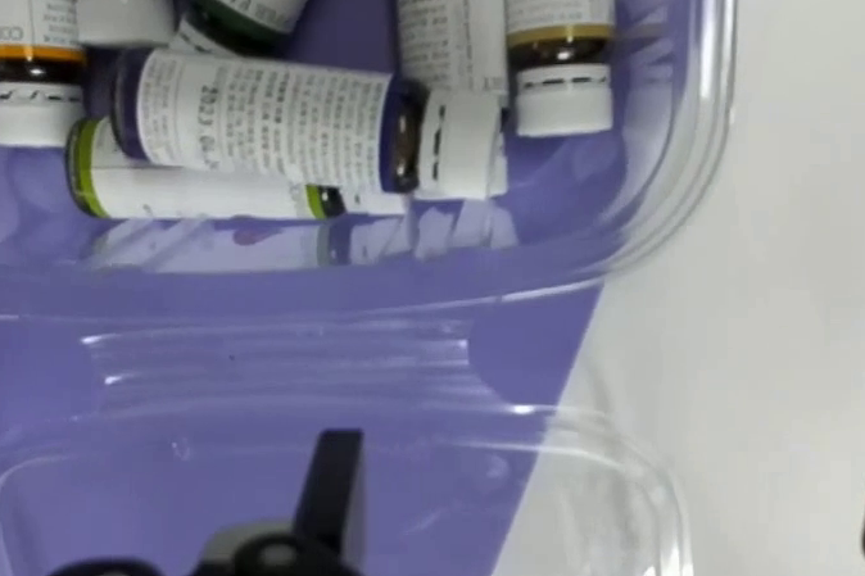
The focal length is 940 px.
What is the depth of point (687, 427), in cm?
24.2
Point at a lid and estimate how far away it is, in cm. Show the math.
Pixel: (562, 94)
Edges: (514, 103), (612, 97)
Apparent size = sqrt((612 - 514)^2 + (103 - 97)^2) = 98 px
Physical size ≈ 2.2 cm
Depth = focal length * physical size / apparent size = 940 * 2.2 / 98 = 21.1 cm
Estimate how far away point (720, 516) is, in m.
0.247
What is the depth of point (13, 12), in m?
0.215
